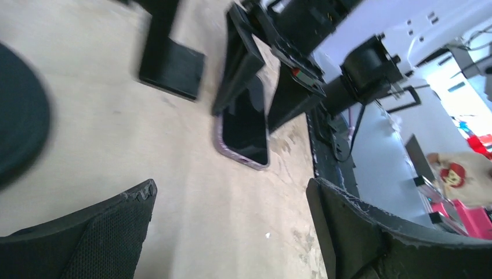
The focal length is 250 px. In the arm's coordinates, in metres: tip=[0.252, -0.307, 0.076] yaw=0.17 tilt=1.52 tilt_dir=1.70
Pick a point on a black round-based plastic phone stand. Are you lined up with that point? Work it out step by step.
Black round-based plastic phone stand: pixel (24, 106)
Going straight down, the gripper lands at: (177, 219)
Error right in the picture: about -0.114 m
Error up in the picture: about 0.032 m
Picture right, in the arm's axes = (cos(yaw), sin(yaw)) = (cos(0.17), sin(0.17)) = (0.986, 0.169)
Picture up, in the arm's axes = (-sin(yaw), cos(yaw)) = (-0.169, 0.986)
Move = error right * picture right + error up * picture up = -0.114 * (0.986, 0.169) + 0.032 * (-0.169, 0.986) = (-0.118, 0.012) m
Goal = tip + move = (0.252, -0.307) + (-0.118, 0.012) = (0.134, -0.295) m
Distance to move = sqrt((-0.118)^2 + 0.012^2) = 0.119 m
Lined up (within 0.02 m)? 0.119 >= 0.02, so no
